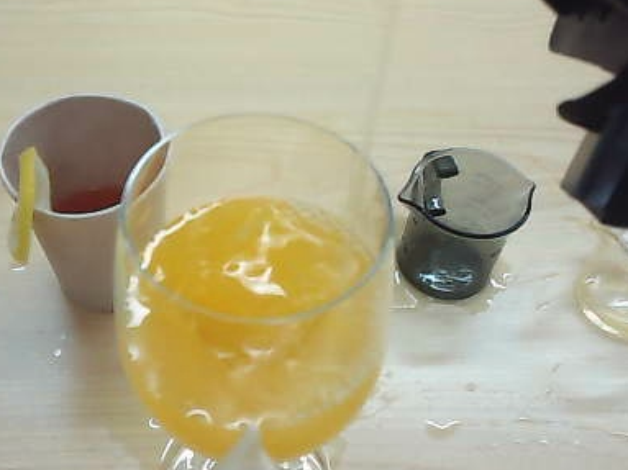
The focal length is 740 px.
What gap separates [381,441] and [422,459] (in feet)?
0.065

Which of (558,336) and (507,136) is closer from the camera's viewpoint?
(558,336)

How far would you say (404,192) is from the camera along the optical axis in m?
0.373

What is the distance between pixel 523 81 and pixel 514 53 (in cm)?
2.9

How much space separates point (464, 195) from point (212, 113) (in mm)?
175

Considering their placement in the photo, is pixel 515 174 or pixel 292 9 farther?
pixel 292 9

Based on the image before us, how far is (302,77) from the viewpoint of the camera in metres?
0.504

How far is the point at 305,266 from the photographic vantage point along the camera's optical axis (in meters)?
0.206

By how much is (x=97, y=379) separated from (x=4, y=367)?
46 mm

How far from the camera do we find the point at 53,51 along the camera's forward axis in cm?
50.0

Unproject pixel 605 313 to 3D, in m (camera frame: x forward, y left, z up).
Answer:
(0.405, -0.152, -0.041)

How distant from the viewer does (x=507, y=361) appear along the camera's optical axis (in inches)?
15.10

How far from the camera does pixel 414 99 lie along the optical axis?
49.9cm

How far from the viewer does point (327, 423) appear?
7.78 inches

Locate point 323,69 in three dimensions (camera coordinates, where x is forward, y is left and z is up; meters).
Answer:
(0.511, -0.007, 0.114)

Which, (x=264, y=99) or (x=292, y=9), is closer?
(x=264, y=99)

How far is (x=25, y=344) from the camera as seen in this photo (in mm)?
363
